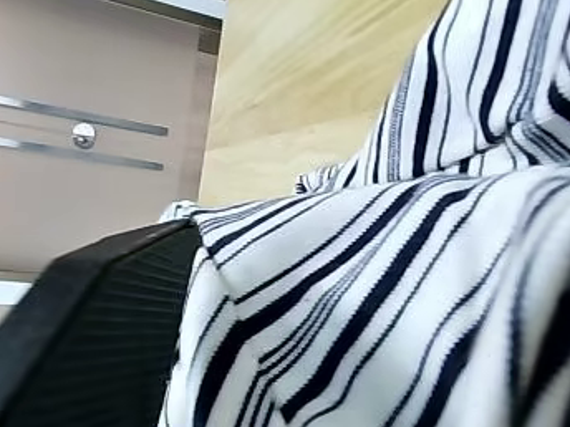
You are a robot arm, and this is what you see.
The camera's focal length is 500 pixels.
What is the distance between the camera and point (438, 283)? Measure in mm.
Roughly 85 millimetres

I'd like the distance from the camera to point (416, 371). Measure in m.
Roughly 0.083 metres

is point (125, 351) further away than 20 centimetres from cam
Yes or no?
No

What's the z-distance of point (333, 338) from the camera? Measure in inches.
Roughly 3.7 inches

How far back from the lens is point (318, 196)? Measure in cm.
Roughly 12.4 centimetres

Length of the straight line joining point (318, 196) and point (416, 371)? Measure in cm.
Roughly 5.3 centimetres

